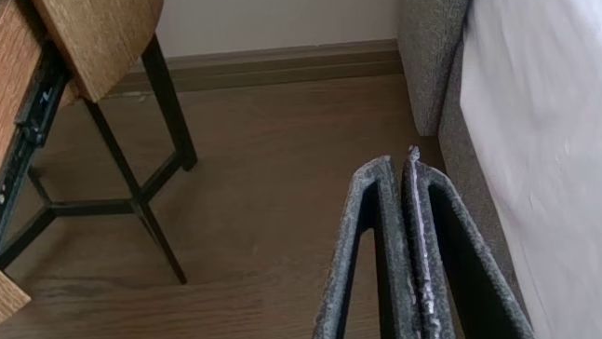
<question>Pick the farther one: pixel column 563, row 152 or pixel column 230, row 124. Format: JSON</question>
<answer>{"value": "pixel column 230, row 124"}</answer>
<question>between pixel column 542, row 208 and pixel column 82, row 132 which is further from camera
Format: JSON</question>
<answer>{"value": "pixel column 82, row 132"}</answer>
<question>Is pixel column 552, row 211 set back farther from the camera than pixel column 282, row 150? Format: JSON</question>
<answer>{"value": false}</answer>
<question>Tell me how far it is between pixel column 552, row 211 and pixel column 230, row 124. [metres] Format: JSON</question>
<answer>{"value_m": 0.669}</answer>
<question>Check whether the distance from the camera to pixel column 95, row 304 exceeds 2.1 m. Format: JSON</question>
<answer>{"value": false}</answer>
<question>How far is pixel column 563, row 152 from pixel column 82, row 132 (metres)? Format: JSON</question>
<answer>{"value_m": 0.809}</answer>
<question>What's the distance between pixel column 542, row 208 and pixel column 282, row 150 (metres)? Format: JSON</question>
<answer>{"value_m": 0.573}</answer>
